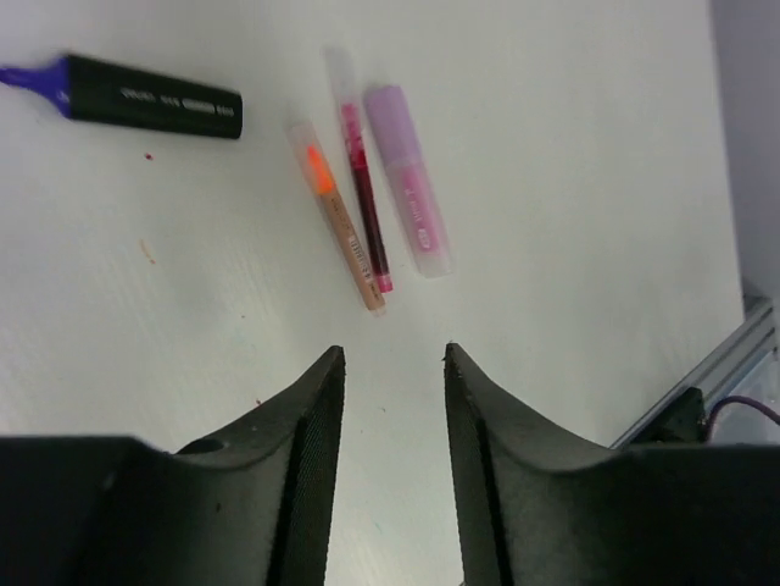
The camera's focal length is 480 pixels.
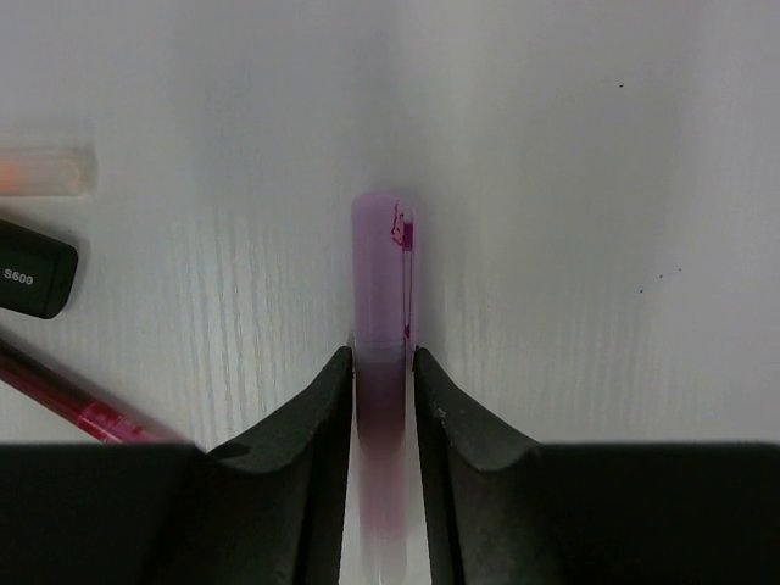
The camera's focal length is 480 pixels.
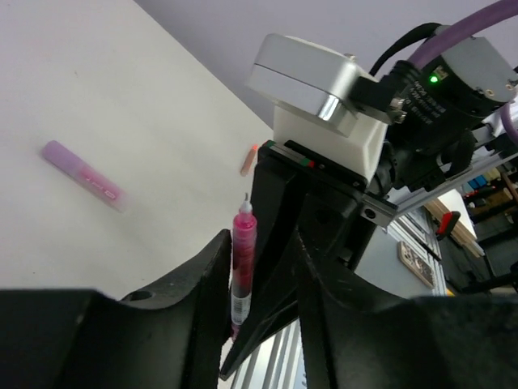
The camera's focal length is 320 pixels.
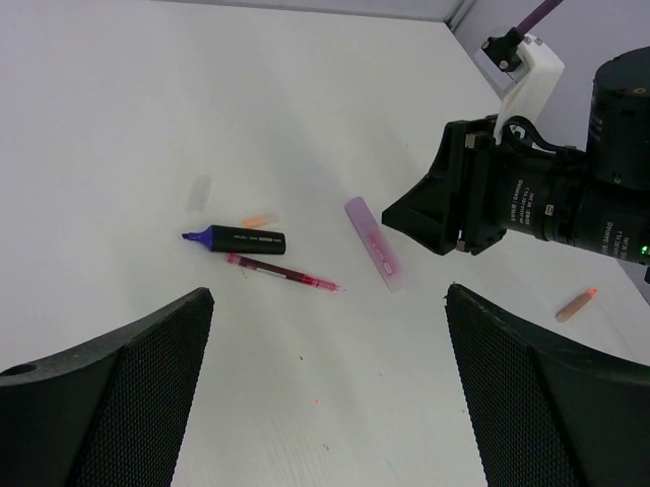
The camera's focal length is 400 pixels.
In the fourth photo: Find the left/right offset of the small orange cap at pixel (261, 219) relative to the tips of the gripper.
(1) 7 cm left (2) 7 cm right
(1) 7 cm left
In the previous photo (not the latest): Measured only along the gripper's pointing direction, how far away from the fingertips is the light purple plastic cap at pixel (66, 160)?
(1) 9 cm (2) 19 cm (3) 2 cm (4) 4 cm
(2) 19 cm
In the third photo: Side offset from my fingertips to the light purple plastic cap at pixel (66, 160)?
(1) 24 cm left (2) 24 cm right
(1) 24 cm left
